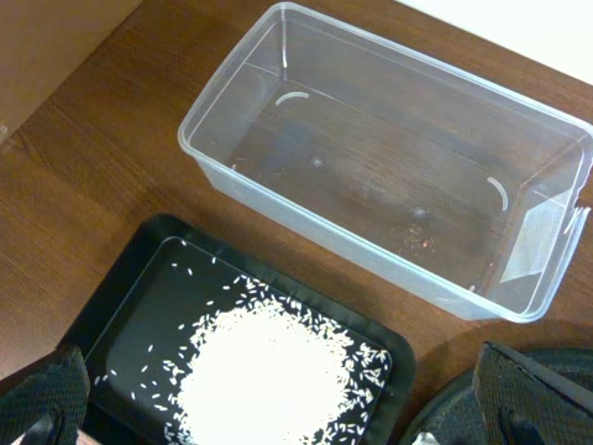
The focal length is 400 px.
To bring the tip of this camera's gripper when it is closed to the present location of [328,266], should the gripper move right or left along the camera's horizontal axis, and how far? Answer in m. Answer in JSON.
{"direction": "right", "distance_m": 0.034}

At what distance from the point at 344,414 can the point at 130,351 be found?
20.2cm

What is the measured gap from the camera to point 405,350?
0.339 m

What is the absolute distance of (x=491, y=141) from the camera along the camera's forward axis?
1.329 feet

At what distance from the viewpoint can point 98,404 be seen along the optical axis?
0.347 m

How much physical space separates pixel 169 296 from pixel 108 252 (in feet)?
0.267

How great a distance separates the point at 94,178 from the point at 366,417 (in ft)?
1.195

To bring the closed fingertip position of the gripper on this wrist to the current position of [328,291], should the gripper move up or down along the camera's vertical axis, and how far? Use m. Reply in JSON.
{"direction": "down", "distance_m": 0.032}

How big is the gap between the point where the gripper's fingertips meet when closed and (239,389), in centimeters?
28.7

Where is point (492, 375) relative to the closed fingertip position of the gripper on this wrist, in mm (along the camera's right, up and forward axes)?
(47, 0, -5)

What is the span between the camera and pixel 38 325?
1.224 ft

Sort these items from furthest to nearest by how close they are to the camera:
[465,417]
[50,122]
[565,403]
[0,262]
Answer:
[50,122] → [0,262] → [465,417] → [565,403]

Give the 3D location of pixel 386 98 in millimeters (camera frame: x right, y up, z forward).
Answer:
(94, 132, 428)

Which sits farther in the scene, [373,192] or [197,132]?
[373,192]

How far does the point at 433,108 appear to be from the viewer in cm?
40.5

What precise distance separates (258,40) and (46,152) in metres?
0.270

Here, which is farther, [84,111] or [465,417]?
[84,111]

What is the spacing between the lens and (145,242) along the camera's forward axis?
0.382 m

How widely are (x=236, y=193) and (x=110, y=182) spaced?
5.95 inches

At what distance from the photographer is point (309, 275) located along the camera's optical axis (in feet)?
1.294

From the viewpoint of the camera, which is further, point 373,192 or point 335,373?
point 373,192

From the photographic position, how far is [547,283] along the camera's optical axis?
0.291 metres

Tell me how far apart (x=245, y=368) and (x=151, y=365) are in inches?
3.39

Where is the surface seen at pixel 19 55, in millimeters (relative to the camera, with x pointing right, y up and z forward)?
(-296, 179, 414)

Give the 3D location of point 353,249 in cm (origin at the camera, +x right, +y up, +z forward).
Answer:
(4.7, -2.2, 33.4)

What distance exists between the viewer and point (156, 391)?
0.353 m

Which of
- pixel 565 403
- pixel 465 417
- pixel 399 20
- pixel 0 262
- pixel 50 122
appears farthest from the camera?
pixel 399 20
